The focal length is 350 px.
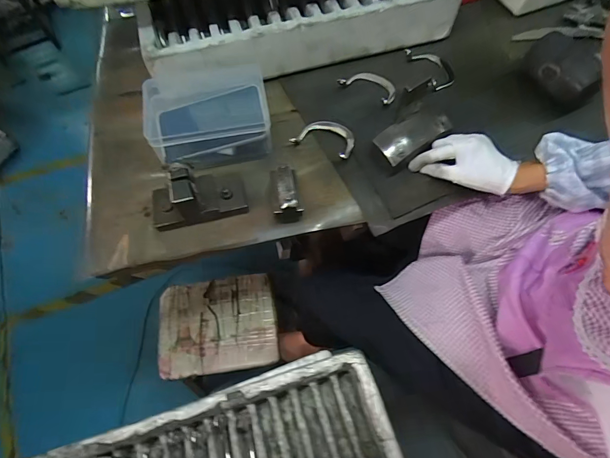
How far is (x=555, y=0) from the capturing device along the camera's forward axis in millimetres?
721

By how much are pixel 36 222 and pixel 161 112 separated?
1.282 meters

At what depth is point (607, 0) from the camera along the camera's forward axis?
718mm

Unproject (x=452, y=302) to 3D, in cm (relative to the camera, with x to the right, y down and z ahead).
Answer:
(21.6, 10.8, 51.9)

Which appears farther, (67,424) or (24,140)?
(24,140)

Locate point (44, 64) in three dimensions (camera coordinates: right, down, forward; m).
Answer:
(-1.562, -0.984, 2.065)

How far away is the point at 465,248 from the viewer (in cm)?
57.0

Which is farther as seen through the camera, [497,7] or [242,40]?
[497,7]

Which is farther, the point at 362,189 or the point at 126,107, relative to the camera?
the point at 126,107

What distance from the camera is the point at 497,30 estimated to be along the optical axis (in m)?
0.740

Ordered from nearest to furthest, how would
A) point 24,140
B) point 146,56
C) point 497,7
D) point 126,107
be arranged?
point 146,56 < point 126,107 < point 497,7 < point 24,140

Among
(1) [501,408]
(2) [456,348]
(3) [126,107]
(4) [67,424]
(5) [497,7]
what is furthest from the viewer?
(4) [67,424]

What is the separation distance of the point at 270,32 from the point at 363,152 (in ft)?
0.793

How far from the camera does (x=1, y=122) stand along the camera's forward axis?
5.149ft

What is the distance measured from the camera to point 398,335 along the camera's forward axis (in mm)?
587

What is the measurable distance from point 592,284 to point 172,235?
0.470 m

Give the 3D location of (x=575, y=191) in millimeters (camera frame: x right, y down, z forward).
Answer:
(328, -46, 434)

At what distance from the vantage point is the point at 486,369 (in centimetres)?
46.3

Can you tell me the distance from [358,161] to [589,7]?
1.976 ft

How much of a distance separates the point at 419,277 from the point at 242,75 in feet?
1.467

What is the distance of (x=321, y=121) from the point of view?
58.2 cm

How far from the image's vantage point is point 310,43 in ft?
1.957

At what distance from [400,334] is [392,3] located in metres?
0.555
